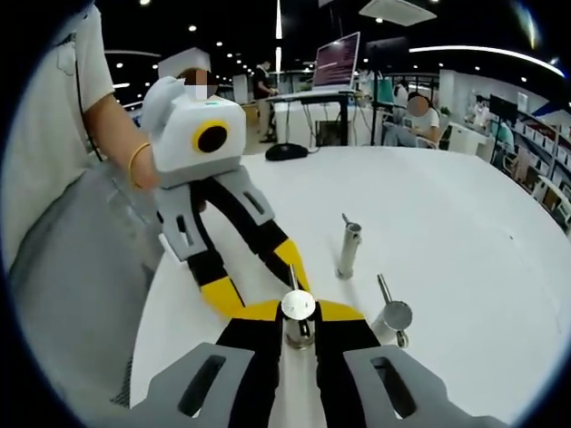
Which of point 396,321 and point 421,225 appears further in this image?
point 421,225

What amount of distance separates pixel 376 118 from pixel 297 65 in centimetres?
392.5

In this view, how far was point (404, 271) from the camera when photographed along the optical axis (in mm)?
174

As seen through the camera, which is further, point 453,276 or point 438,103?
point 438,103

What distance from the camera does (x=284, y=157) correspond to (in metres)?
0.464

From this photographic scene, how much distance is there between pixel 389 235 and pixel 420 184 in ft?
0.673

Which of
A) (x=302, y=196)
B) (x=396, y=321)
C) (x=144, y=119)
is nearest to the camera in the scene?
(x=396, y=321)

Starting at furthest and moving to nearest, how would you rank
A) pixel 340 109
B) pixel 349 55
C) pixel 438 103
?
pixel 438 103 → pixel 340 109 → pixel 349 55

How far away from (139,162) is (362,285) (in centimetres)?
25.9

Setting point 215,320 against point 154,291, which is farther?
point 154,291

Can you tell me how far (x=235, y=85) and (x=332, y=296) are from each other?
224.95 inches

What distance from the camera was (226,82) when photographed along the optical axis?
4180mm

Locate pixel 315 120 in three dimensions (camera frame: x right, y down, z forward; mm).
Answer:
(298, -962, 1786)

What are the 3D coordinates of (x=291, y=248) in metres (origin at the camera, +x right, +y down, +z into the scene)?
(0.005, 0.028, 0.150)

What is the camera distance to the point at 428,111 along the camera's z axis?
53.83 inches

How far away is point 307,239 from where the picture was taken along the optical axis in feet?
0.762

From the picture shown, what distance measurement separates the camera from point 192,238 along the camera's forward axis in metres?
0.121

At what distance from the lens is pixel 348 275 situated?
0.177 m

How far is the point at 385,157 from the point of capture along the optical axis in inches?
18.18

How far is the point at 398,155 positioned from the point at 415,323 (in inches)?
19.64

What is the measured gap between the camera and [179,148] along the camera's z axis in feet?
0.354

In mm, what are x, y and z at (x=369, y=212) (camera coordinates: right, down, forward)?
(124, -2, 267)

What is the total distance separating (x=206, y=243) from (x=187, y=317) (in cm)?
9.6
